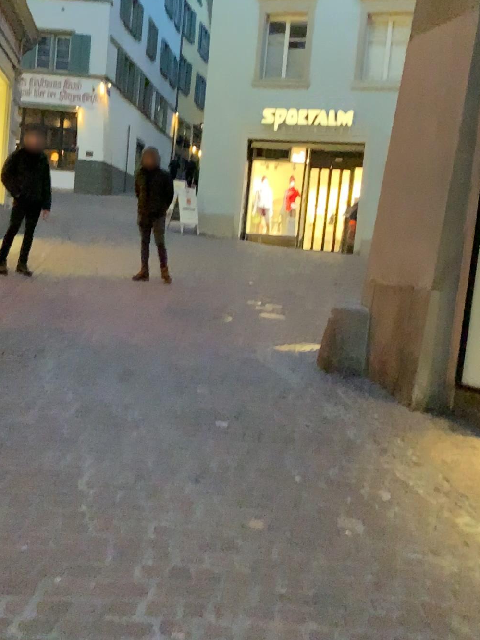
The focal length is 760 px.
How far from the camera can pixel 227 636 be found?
2.23 m

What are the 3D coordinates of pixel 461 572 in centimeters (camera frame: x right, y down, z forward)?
(86, 98, 295)

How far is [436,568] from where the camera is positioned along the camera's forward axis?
2.94 m

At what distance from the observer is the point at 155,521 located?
117 inches

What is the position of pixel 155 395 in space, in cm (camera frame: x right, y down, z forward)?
(-53, 47, 476)

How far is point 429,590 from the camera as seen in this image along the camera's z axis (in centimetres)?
275

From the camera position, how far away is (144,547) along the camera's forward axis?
2.73 metres

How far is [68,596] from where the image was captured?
2.33 m

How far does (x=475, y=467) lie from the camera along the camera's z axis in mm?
4274

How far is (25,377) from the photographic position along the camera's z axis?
15.7 feet

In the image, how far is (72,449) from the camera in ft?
11.9

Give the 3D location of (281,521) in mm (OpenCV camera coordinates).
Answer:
(171, 836, 3152)
